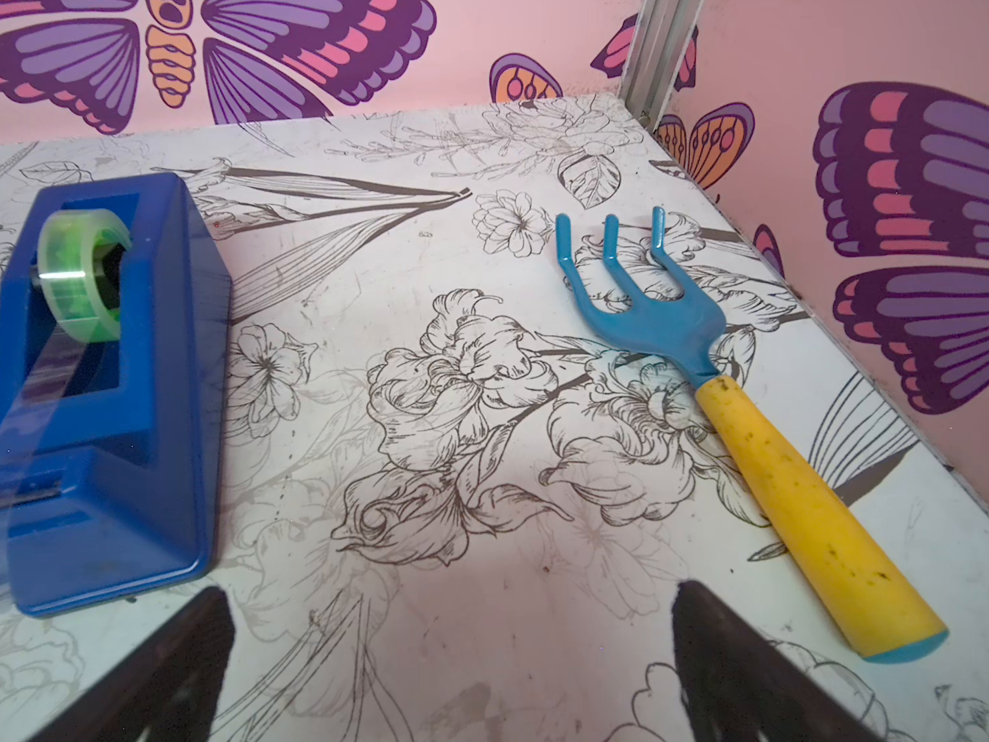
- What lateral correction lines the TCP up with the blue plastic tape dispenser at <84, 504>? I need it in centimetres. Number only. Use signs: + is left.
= +9.8
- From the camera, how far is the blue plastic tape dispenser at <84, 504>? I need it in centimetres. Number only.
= 11.9
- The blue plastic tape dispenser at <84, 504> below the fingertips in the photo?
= no
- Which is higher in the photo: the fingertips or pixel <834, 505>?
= pixel <834, 505>
